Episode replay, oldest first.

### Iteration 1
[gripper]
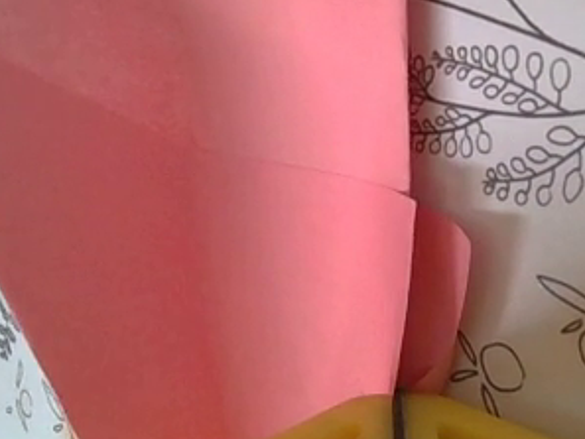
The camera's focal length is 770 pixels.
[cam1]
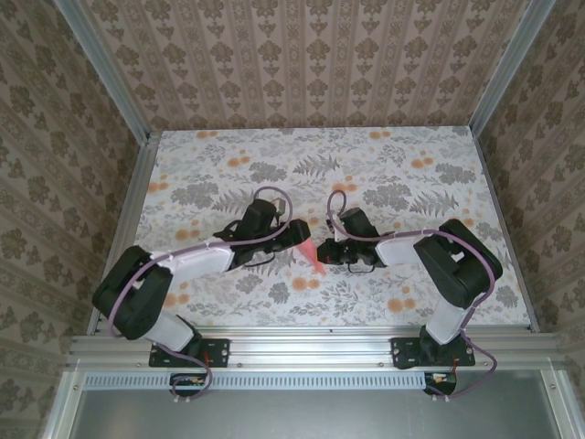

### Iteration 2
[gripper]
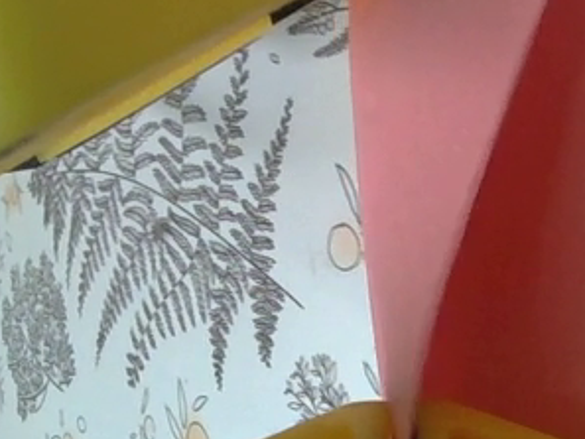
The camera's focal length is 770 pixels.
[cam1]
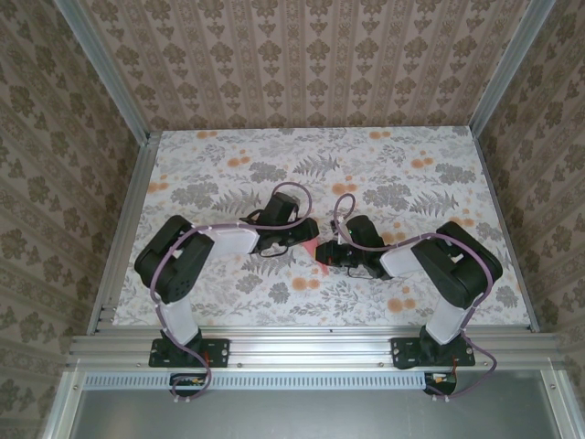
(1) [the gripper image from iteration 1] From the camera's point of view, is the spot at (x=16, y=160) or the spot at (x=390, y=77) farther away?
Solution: The spot at (x=16, y=160) is farther.
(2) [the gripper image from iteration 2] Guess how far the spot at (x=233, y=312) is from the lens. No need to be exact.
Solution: It's roughly 0.16 m from the lens.
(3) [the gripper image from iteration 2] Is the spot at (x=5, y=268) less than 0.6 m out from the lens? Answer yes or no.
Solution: yes
